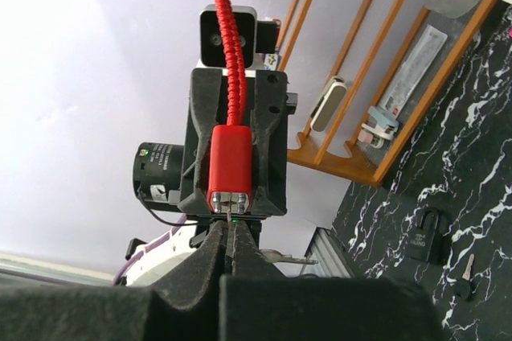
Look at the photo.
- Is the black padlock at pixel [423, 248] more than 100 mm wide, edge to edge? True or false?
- false
